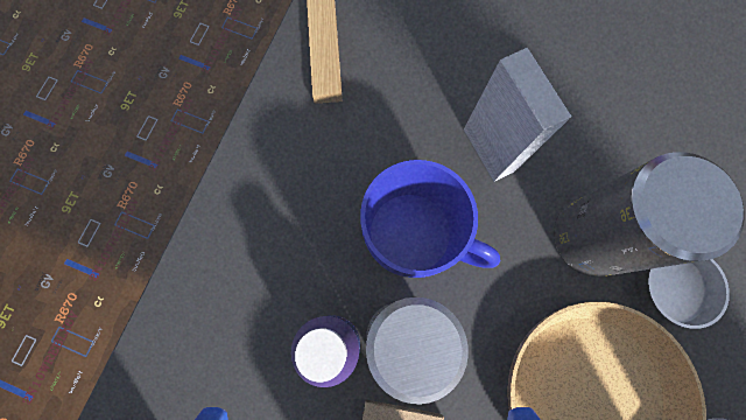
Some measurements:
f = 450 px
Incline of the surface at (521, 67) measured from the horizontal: 0°
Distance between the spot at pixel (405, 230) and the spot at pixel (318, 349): 13.5 centimeters
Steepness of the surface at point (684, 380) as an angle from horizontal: 77°
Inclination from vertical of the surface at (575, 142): 90°
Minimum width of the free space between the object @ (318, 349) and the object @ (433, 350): 0.5 centimeters
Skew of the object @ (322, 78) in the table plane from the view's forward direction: 8°
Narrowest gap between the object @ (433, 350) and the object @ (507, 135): 12.7 centimeters
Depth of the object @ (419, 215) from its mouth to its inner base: 6.7 centimeters
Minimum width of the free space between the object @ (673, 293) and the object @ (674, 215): 1.0 centimeters
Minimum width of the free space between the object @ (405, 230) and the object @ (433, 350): 1.6 centimeters
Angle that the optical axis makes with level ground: 77°
